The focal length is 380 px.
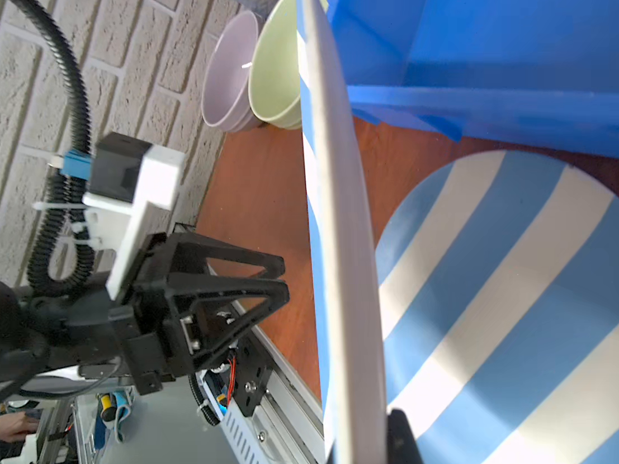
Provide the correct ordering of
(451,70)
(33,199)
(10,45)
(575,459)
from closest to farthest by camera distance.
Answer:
(575,459), (451,70), (10,45), (33,199)

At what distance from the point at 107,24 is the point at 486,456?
70.9 cm

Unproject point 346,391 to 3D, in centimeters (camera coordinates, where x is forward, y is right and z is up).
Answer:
(6.7, 0.7, -2.6)

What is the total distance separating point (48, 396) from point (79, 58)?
1.634ft

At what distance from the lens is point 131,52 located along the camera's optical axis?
25.42 inches

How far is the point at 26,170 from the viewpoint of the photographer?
2.083ft

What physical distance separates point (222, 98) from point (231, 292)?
0.383m

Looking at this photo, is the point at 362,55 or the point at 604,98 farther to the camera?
the point at 362,55

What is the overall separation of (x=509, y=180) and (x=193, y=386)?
0.513 metres

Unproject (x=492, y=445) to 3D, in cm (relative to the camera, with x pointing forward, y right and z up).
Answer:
(21.0, 10.8, -11.8)

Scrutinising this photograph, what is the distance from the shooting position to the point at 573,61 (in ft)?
0.746

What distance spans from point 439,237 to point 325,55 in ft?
0.644

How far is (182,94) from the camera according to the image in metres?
0.704

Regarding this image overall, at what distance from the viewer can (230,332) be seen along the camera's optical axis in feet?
1.001

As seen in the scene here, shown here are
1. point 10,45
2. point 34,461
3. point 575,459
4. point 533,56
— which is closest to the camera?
point 575,459

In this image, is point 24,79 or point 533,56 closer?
point 533,56

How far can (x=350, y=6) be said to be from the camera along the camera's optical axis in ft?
1.002

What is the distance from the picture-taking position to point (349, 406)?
6.6 centimetres

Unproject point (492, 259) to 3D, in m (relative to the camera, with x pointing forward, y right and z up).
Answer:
(0.221, 0.115, -0.016)

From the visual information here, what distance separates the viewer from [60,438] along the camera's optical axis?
1.173 m

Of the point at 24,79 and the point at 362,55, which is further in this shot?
the point at 24,79

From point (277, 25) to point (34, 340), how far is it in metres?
0.376

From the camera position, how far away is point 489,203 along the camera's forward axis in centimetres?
22.4
